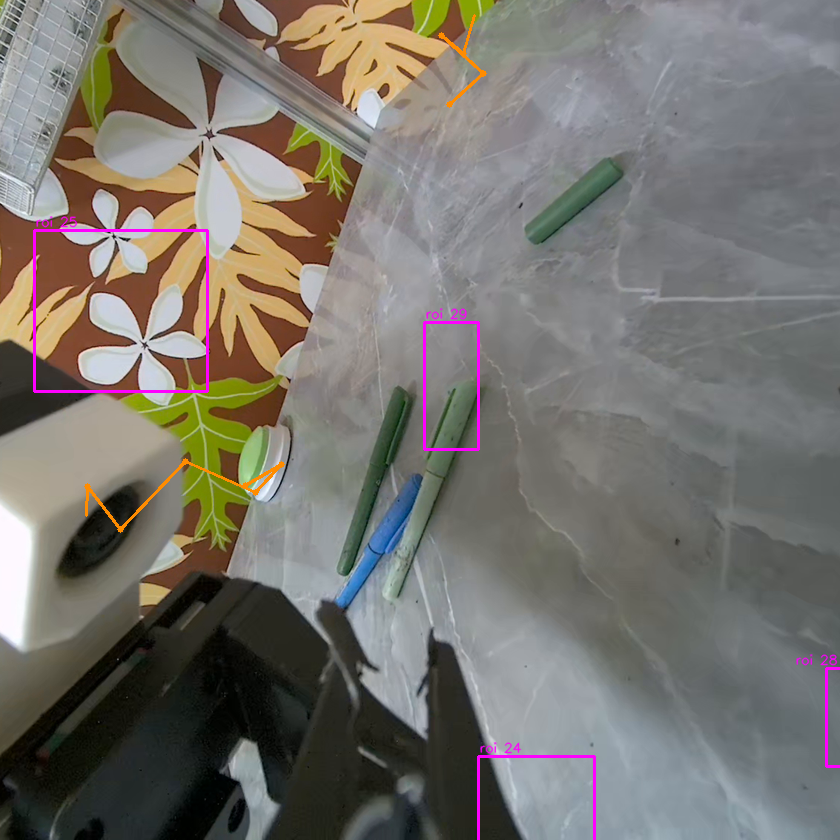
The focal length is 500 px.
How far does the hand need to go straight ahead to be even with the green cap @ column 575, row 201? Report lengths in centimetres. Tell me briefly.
About 22.8 centimetres, forward only.

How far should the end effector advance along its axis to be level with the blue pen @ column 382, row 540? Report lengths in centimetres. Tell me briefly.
Approx. 19.6 centimetres.

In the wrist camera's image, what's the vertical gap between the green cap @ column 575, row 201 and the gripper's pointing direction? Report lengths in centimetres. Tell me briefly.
You need 5.2 centimetres up.

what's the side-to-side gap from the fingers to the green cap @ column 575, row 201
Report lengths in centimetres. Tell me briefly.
Approximately 11.1 centimetres to the right.

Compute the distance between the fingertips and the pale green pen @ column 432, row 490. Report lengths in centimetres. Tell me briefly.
21.6 centimetres from the fingertips.

